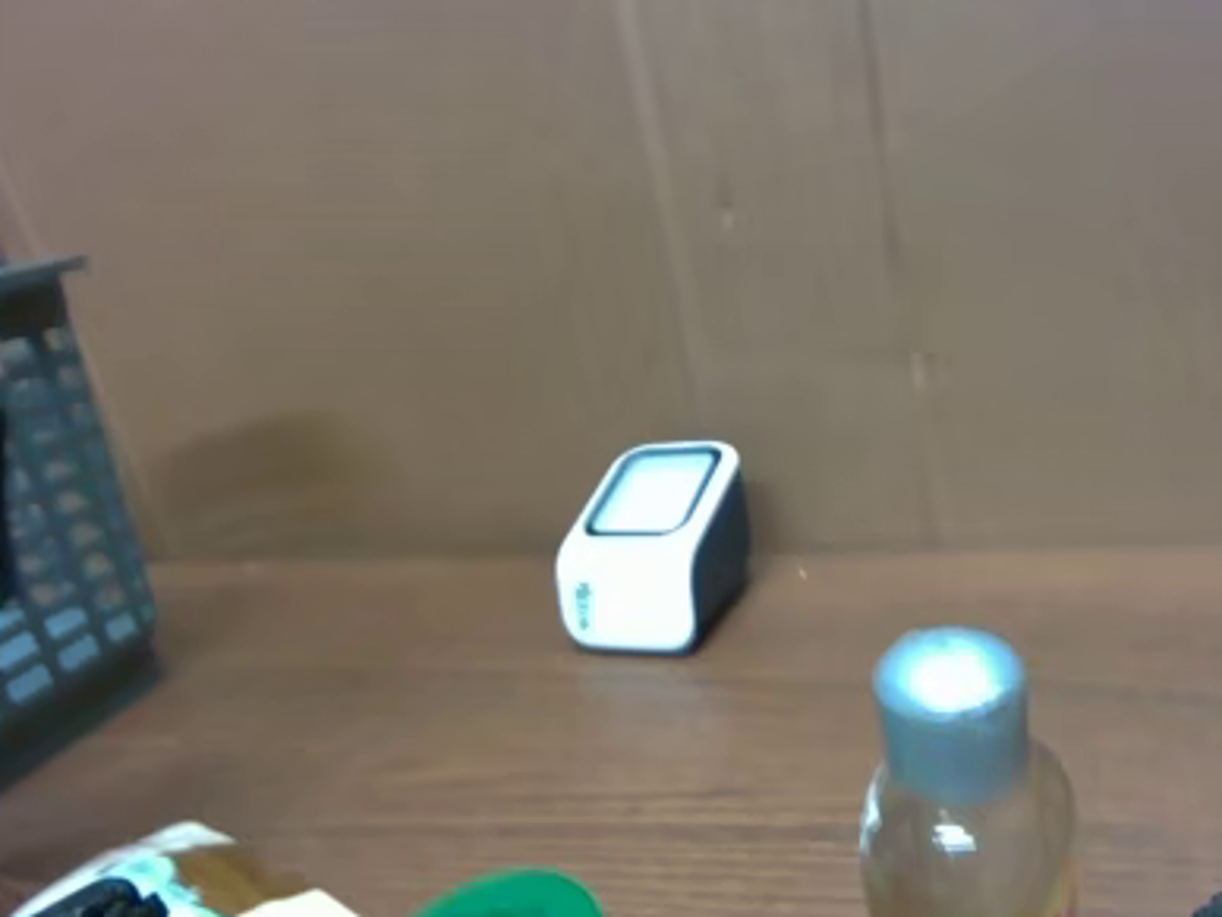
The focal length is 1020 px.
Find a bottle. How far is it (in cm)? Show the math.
Pixel: (971, 871)
Edge pixels: (866, 889), (1076, 876)
Apparent span = sqrt((1076 - 866)^2 + (889 - 876)^2) = 210 px
Real span: about 4.5 cm
Depth = focal length * real span / apparent span = 1020 * 4.5 / 210 = 21.9 cm
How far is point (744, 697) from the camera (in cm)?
53.4
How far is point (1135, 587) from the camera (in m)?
0.56
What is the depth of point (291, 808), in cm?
52.4
